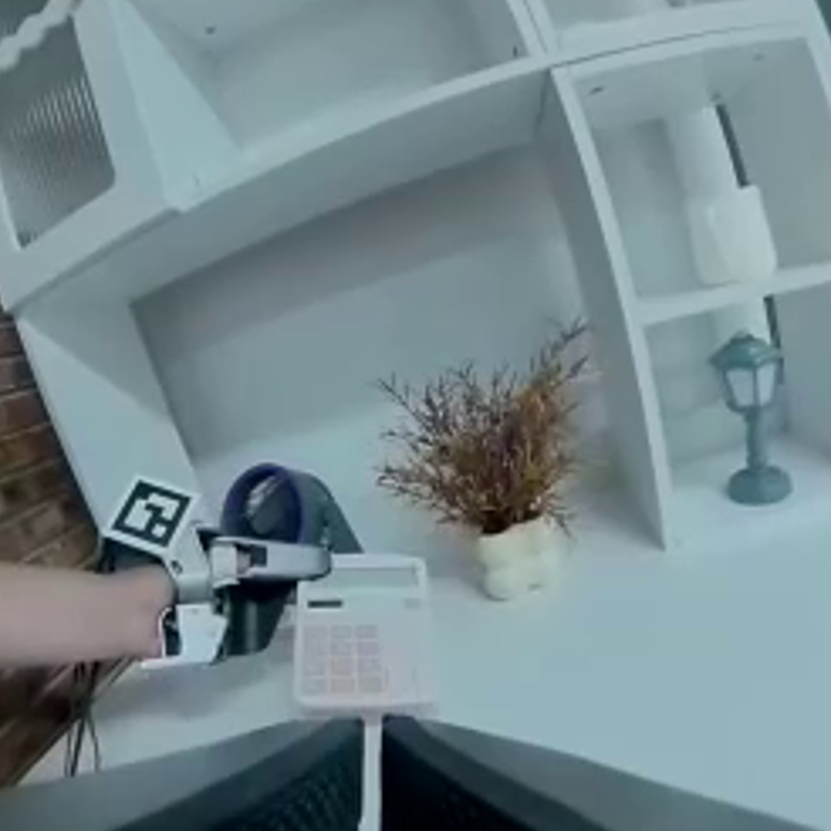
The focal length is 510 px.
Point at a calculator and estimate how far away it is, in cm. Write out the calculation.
Pixel: (366, 616)
Endpoints: (295, 635), (427, 635)
Apparent size = 427 - 295 = 132 px
Physical size ≈ 11.2 cm
Depth = focal length · physical size / apparent size = 510 · 11.2 / 132 = 43.3 cm
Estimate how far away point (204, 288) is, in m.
0.813
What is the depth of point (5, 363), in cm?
68.6
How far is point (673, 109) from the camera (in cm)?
52.0
